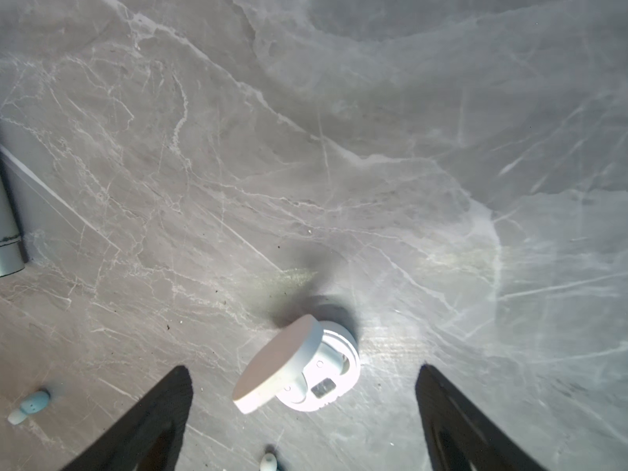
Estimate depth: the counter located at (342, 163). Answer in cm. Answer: Somewhere near 14.5cm.
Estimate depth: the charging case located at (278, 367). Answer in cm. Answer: Somewhere near 12.2cm.
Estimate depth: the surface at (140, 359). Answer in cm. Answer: Somewhere near 20.3cm.
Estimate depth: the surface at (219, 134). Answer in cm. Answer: Somewhere near 15.3cm.
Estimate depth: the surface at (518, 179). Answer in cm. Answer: Somewhere near 13.3cm.
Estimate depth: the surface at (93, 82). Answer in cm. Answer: Somewhere near 15.9cm.
